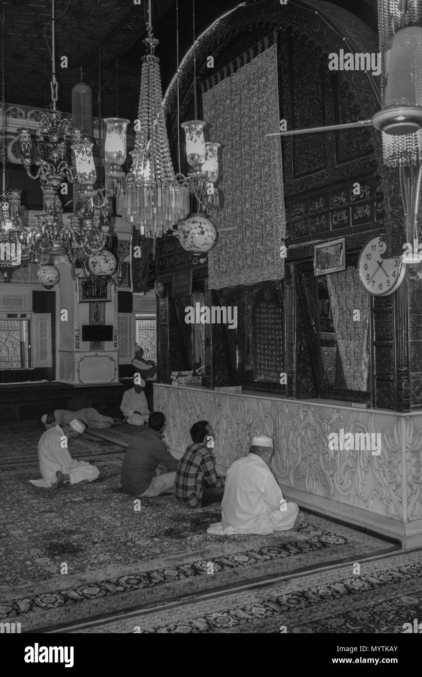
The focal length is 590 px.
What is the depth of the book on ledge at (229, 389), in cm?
606.2
